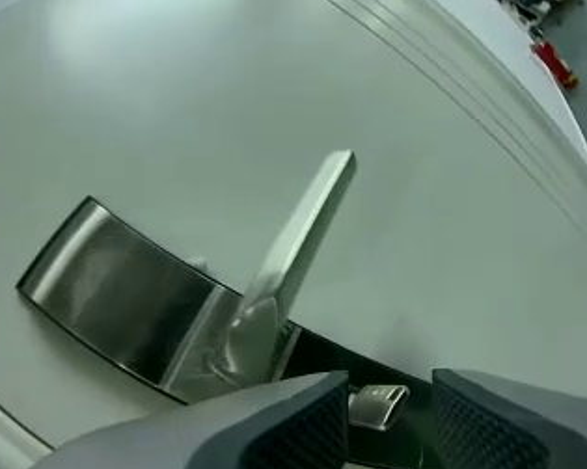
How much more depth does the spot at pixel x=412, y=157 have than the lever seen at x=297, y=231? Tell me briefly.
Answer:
Roughly 16.0 cm.
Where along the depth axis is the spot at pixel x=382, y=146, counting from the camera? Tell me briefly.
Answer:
Estimated at 28.7 cm.
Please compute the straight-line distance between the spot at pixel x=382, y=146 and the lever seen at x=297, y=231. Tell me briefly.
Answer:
Somewhere around 20.0 cm.
